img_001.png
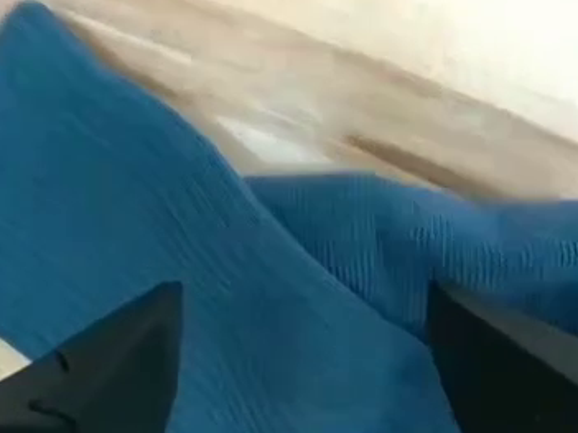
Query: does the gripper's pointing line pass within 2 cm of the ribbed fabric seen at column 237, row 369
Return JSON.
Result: {"answer": false}
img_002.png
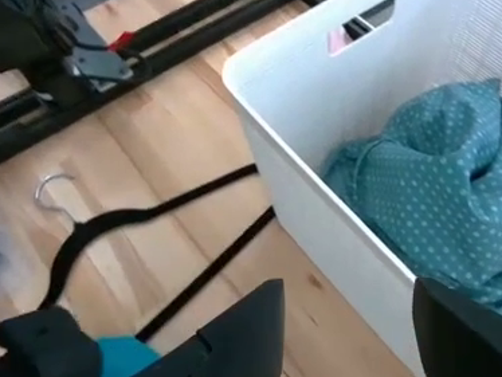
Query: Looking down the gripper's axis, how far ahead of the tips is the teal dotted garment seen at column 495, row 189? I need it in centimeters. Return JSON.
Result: {"answer_cm": 17.7}
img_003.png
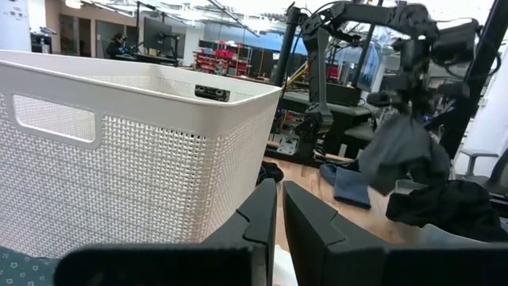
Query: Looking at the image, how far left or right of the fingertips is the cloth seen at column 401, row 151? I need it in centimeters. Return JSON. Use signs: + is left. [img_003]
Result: {"left_cm": -25.6}
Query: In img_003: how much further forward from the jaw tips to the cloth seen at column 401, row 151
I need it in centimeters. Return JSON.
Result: {"answer_cm": 34.3}
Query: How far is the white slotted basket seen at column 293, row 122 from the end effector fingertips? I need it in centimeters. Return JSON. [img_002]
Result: {"answer_cm": 31.9}
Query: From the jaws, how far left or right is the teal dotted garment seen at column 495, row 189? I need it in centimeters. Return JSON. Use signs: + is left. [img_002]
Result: {"left_cm": -10.5}
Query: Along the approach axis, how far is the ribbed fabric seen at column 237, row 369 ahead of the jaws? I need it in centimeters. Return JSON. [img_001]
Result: {"answer_cm": 1.6}
